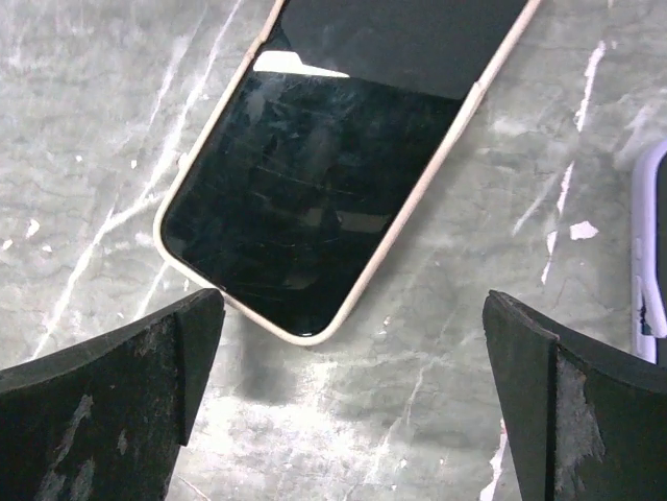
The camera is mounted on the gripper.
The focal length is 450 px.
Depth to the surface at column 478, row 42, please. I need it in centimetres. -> 14.3
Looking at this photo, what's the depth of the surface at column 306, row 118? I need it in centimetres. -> 15.4
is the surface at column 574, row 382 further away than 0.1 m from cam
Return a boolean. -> False
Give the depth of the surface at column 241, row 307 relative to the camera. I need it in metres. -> 0.160
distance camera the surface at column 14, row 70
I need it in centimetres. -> 18.7
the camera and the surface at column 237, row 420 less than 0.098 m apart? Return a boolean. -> False
